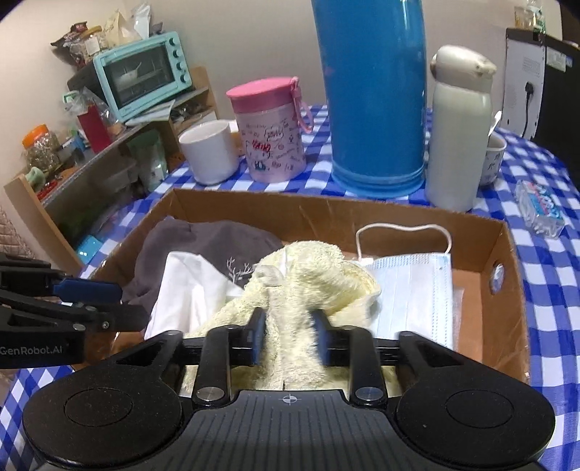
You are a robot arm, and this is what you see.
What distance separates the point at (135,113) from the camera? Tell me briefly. Around 31.0in.
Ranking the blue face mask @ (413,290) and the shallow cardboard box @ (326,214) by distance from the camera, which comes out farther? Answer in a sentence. The shallow cardboard box is the farther one.
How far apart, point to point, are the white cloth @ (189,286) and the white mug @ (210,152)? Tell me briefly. roughly 10.4in
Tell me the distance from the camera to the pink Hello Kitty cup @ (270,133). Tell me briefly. 12.9in or so.
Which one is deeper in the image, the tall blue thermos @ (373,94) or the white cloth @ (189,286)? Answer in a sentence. I think the tall blue thermos.
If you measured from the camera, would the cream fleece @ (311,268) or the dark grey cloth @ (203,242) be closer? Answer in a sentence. That's the cream fleece.
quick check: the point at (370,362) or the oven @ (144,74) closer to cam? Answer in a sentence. Pretty sure it's the point at (370,362).
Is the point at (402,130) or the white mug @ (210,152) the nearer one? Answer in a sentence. That would be the point at (402,130).
